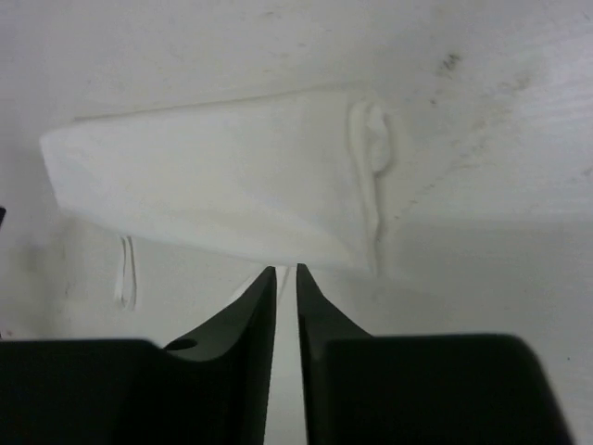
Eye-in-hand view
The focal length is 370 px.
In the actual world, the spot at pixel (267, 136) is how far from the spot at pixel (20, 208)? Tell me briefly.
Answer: roughly 43.8 centimeters
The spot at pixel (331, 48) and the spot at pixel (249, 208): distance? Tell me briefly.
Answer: roughly 11.2 centimeters
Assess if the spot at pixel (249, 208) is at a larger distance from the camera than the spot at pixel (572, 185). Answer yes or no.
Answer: Yes
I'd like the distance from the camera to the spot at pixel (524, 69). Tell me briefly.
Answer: The depth is 15.3 centimeters.
